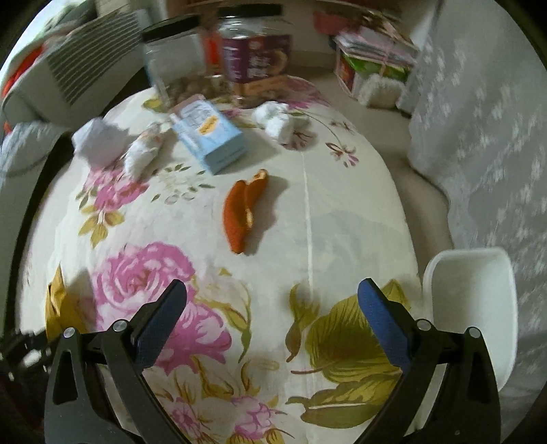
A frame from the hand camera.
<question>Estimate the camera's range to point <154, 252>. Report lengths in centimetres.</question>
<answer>approximately 18.6 centimetres</answer>
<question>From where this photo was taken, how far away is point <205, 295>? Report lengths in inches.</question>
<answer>approximately 6.6 inches</answer>
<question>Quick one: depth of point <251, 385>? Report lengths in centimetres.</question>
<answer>approximately 13.2 centimetres</answer>
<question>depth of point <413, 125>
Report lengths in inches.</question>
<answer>approximately 23.9 inches</answer>
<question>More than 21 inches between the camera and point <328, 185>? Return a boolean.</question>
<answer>false</answer>
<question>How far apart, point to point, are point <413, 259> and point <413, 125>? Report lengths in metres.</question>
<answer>approximately 0.709 metres</answer>
